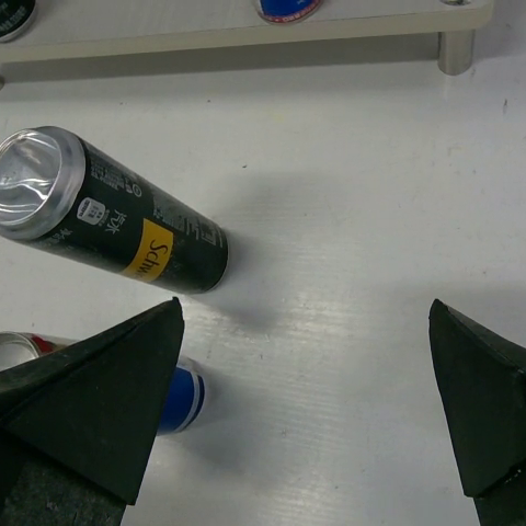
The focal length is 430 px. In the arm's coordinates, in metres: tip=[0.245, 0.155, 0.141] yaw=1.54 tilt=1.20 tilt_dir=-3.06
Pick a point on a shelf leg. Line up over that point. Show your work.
Shelf leg: pixel (455, 43)
Spot straight below the gripper: (370, 353)
Error right in the image ≈ 0.069 m
Error up in the image ≈ 0.197 m
Image right, in the arm's axes = (cos(yaw), sin(yaw)) = (cos(1.54), sin(1.54)) = (0.031, 1.000)
Image up, in the arm's axes = (-sin(yaw), cos(yaw)) = (-1.000, 0.031)
Move = error right * image right + error up * image up = 0.069 * (0.031, 1.000) + 0.197 * (-1.000, 0.031) = (-0.195, 0.075) m
New position = tip + move = (0.245, 0.155) + (-0.195, 0.075) = (0.050, 0.230) m
Length of the move = sqrt((-0.195)^2 + 0.075^2) = 0.209 m
Lined up to begin with (within 0.02 m)? 0.209 >= 0.02, so no
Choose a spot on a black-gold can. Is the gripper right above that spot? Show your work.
Black-gold can: pixel (58, 196)
Spot straight below the gripper: (370, 353)
Error right in the image ≈ -0.106 m
Error up in the image ≈ 0.053 m
Image right, in the arm's axes = (cos(yaw), sin(yaw)) = (cos(1.54), sin(1.54)) = (0.031, 1.000)
Image up, in the arm's axes = (-sin(yaw), cos(yaw)) = (-1.000, 0.031)
Move = error right * image right + error up * image up = -0.106 * (0.031, 1.000) + 0.053 * (-1.000, 0.031) = (-0.056, -0.104) m
New position = tip + move = (0.245, 0.155) + (-0.056, -0.104) = (0.189, 0.051) m
Length of the move = sqrt((-0.056)^2 + (-0.104)^2) = 0.118 m
Lined up (within 0.02 m)? 0.118 >= 0.02, so no
